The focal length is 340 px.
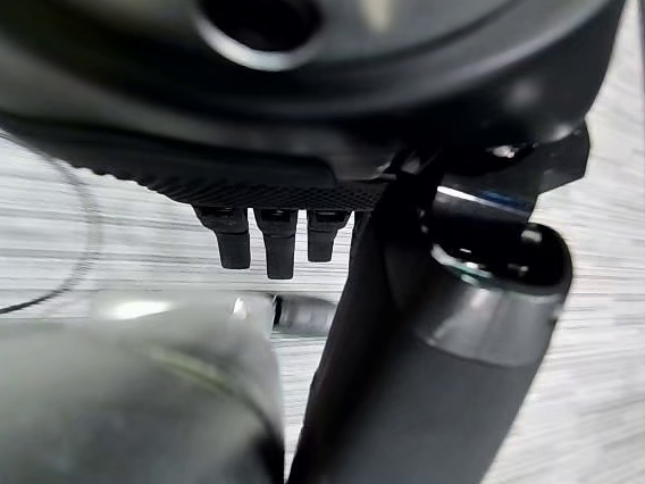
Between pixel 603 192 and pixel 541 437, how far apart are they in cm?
67.5

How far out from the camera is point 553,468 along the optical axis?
89.0 cm

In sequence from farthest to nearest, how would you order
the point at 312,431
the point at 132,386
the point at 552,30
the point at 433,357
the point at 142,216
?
the point at 142,216 > the point at 132,386 > the point at 312,431 > the point at 433,357 > the point at 552,30

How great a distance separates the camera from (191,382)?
18.4cm

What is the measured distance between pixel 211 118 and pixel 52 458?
0.437 ft

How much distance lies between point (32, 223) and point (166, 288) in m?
0.205

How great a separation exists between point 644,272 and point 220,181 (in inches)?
53.19

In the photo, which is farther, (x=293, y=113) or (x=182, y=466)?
(x=182, y=466)

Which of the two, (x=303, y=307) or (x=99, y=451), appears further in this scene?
(x=303, y=307)

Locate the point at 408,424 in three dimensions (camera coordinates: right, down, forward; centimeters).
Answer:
(2.2, 4.6, 8.5)

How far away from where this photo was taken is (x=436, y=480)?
8.3cm

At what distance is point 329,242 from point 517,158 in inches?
3.31

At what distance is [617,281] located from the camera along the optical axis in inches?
37.51

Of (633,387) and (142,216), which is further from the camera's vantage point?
(633,387)

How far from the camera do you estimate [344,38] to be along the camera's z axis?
0.170ft

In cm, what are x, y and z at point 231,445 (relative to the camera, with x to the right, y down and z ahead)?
(-3.2, 7.2, 12.1)

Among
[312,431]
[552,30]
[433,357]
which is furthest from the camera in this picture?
[312,431]

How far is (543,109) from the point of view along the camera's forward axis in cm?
6.2

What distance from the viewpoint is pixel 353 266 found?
0.308 feet

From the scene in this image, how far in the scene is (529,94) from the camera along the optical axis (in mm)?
59

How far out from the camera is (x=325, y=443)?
9.5cm

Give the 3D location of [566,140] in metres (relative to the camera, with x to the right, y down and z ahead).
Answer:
(0.051, -0.021, 0.072)
